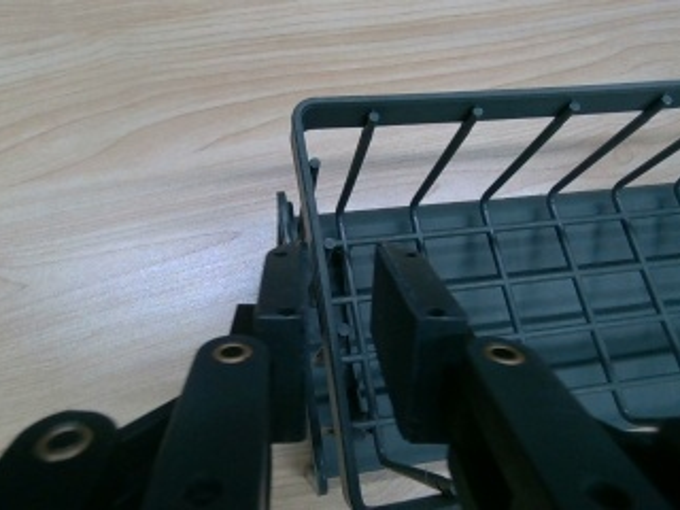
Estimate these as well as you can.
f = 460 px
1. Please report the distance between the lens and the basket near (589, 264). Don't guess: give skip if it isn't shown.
22.3 centimetres
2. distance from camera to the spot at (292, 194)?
21.6 centimetres
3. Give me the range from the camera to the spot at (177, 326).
18.7 centimetres
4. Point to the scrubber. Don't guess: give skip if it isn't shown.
skip
